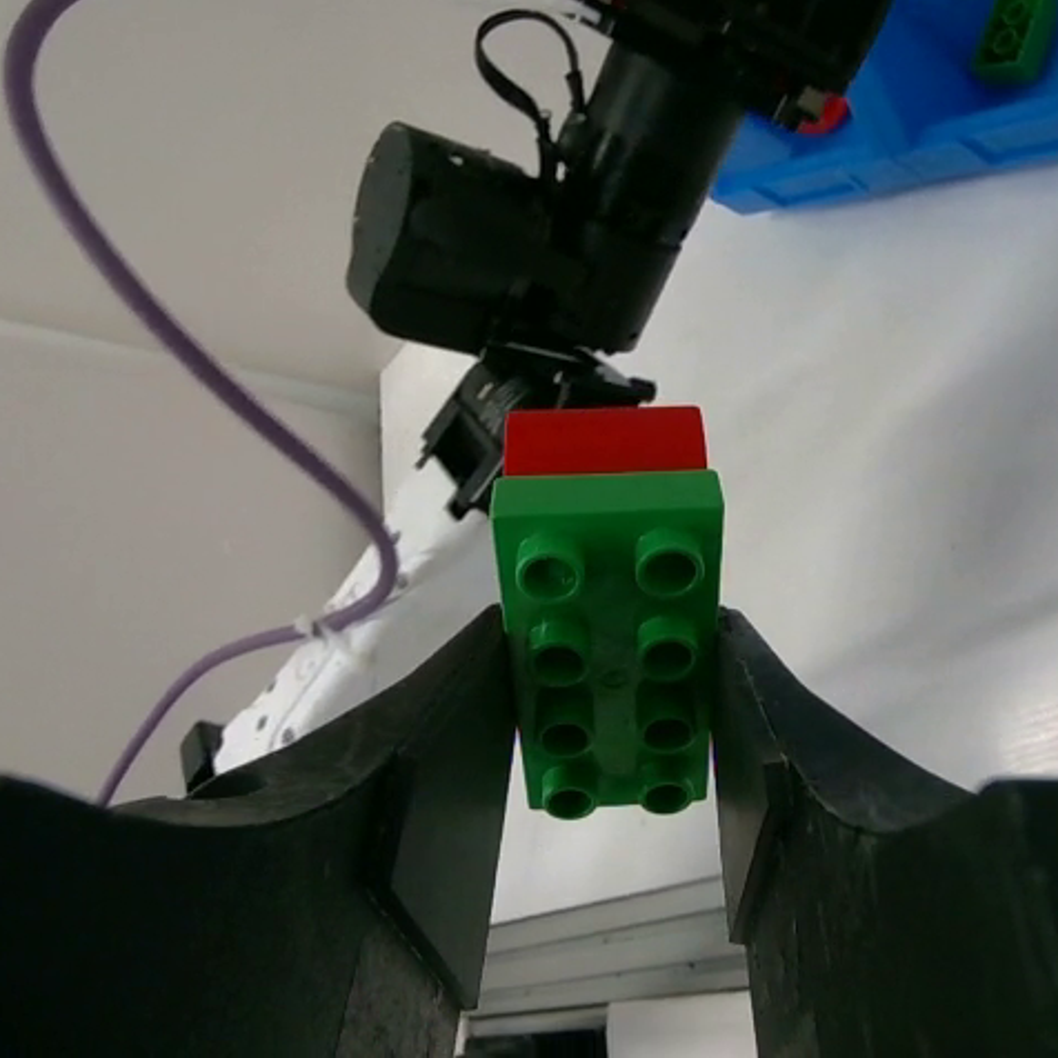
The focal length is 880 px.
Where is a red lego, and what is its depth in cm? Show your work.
Location: (603, 436)
Edges: (504, 444), (706, 436)
Size in pixels = sqrt((706 - 504)^2 + (444 - 436)^2) = 202 px
Actual size ≈ 3.1 cm
Distance = focal length * actual size / size in pixels = 880 * 3.1 / 202 = 13.5 cm
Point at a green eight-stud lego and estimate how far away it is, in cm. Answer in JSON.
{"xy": [610, 625], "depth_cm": 12.9}
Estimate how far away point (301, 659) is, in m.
0.378
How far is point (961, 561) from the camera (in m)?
0.472
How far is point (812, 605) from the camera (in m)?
0.545
